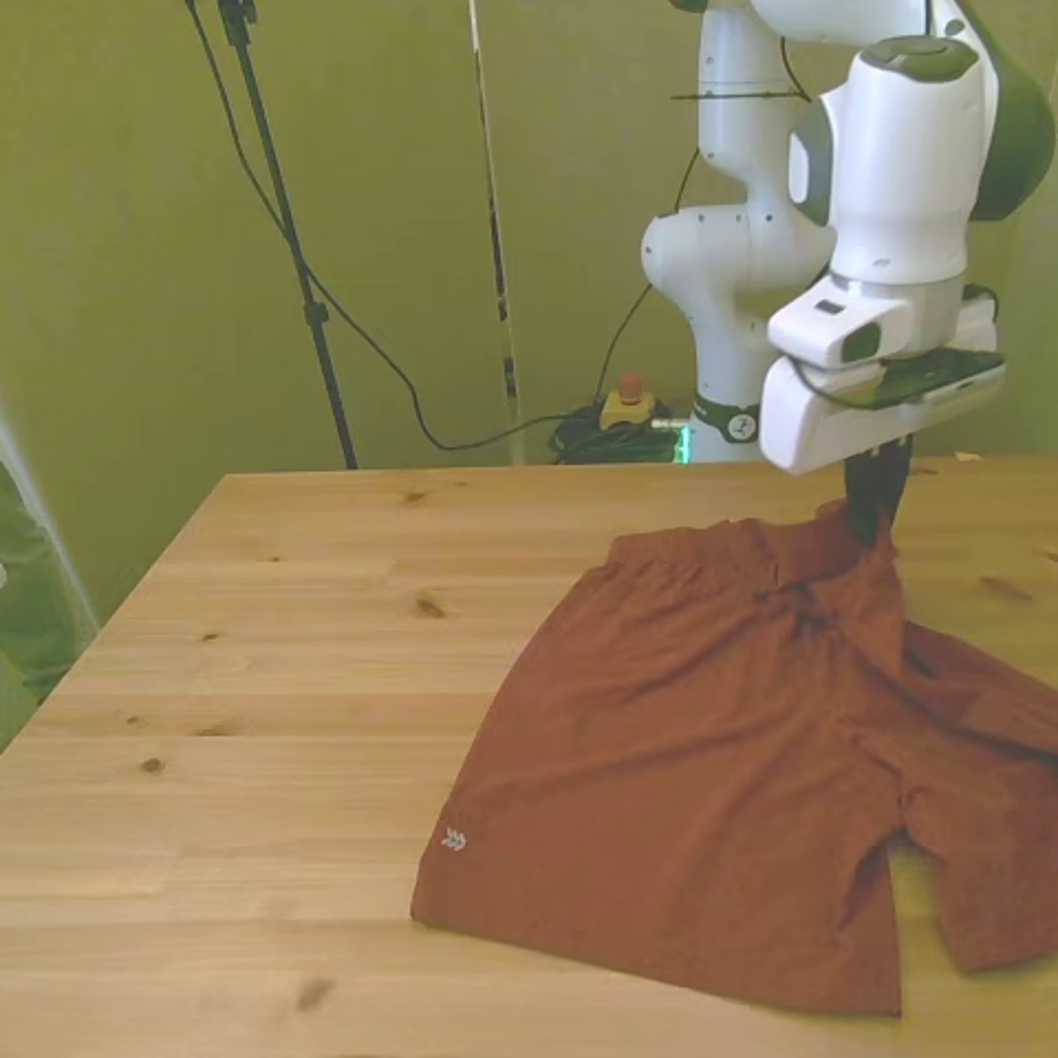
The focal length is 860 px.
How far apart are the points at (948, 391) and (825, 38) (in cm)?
32.5
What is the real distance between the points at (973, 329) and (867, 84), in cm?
19.4
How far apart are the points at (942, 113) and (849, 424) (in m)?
0.193
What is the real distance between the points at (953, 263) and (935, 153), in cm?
7.0
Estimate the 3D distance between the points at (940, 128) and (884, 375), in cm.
15.7
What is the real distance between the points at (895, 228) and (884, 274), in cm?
2.8
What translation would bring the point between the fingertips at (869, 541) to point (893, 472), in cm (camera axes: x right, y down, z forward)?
0.6, -5.2, -4.1
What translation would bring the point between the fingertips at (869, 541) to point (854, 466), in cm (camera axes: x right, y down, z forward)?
-2.6, -5.6, -4.9
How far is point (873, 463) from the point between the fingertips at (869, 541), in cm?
8.1
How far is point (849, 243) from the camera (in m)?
0.539
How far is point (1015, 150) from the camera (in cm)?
56.6
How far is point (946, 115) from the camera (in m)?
0.480
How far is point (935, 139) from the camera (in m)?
0.484
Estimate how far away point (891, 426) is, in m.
0.606
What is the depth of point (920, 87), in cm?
47.6
